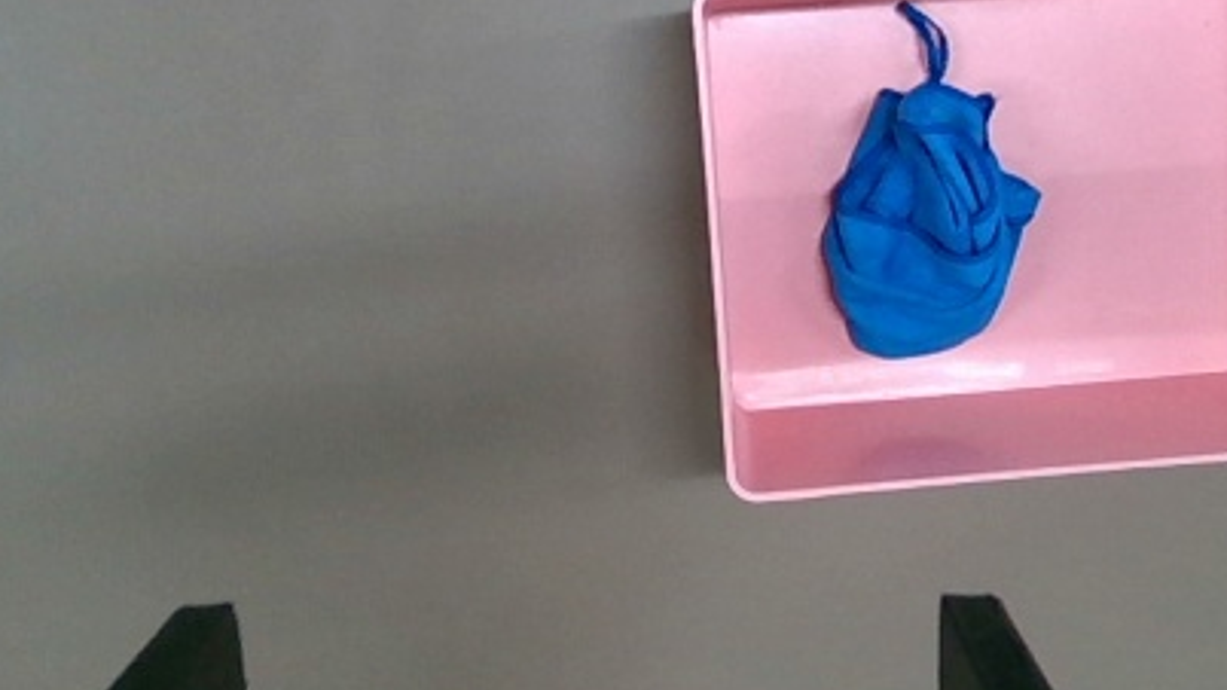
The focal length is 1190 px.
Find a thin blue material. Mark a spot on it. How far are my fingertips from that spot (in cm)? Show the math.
Where the fingertips would meet: at (592, 621), depth: about 16.4 cm
Thin blue material: at (923, 233), depth: about 59.8 cm
Forward = object depth - fingertip depth = 59.8 - 16.4 = 43.4 cm
Right of the fingertips: about 13.9 cm
Down from the fingertips: about -3.8 cm
Distance = sqrt(forward^2 + right^2 + down^2) = sqrt(43.4^2 + 13.9^2 + (-3.8)^2) = 45.7 cm
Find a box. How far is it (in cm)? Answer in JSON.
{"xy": [1201, 111], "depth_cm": 62.2}
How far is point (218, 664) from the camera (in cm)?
14.3
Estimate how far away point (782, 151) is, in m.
0.62
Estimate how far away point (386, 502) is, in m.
0.65
